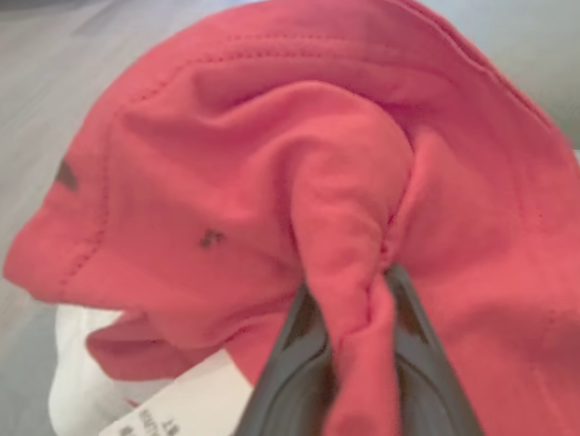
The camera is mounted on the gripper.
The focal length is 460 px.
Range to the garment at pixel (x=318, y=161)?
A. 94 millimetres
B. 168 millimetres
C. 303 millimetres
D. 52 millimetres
A
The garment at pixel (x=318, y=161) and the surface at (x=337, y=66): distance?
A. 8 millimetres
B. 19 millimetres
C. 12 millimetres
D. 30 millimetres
D
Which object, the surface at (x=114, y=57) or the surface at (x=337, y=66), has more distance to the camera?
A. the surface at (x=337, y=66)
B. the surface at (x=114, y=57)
B
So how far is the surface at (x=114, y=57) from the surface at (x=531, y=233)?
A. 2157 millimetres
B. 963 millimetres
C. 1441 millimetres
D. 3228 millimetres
C
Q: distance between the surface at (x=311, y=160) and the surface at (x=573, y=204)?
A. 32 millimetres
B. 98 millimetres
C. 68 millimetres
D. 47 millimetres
C
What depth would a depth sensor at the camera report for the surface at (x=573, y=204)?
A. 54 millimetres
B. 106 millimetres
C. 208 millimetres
B
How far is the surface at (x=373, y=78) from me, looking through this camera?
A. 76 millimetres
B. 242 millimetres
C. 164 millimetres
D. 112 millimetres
D
